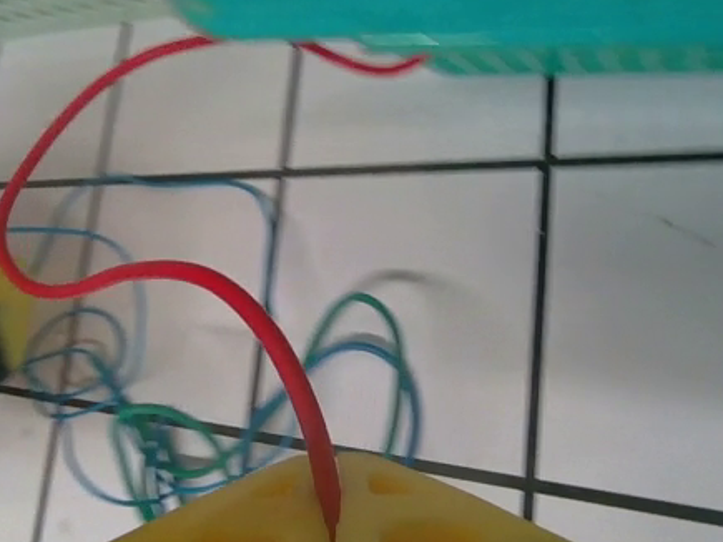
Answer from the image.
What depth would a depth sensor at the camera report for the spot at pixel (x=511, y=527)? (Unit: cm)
7.1 centimetres
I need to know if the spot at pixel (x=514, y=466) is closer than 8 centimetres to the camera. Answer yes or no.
no
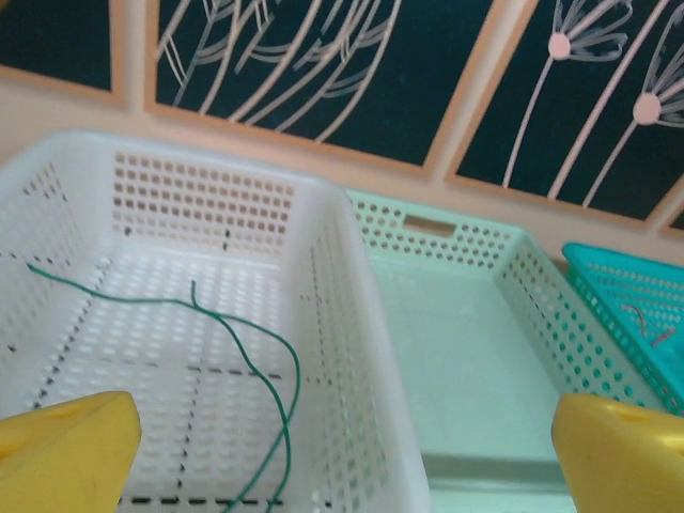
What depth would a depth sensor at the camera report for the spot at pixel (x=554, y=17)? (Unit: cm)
42.4 centimetres
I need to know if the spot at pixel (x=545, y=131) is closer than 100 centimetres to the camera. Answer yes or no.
yes
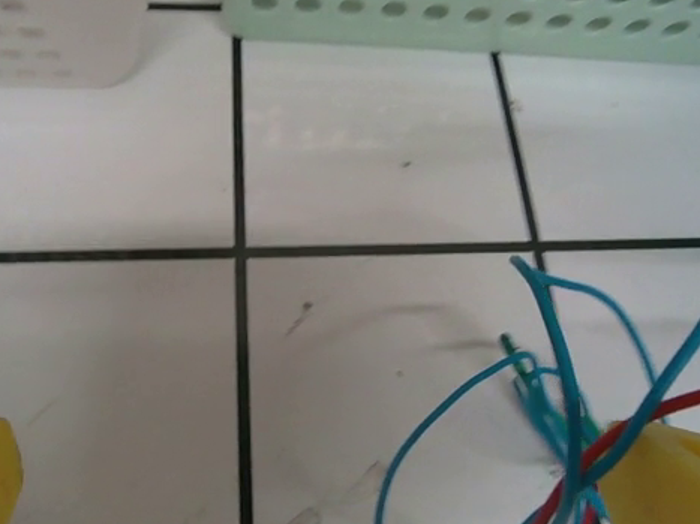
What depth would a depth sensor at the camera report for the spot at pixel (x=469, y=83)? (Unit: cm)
22.4 centimetres
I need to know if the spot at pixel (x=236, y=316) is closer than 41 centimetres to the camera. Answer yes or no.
yes
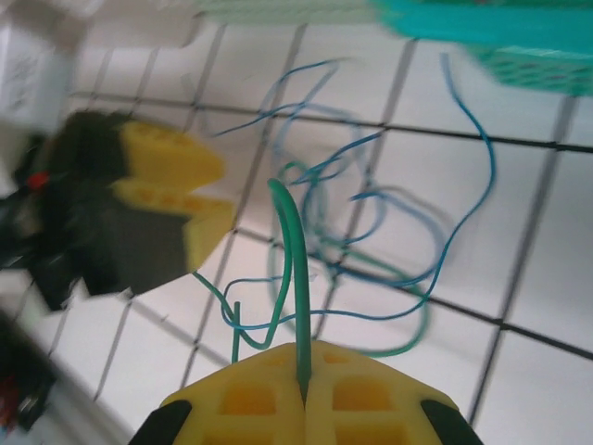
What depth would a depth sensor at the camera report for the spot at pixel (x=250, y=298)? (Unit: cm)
27.9 centimetres
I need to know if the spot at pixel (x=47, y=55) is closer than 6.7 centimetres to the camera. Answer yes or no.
no
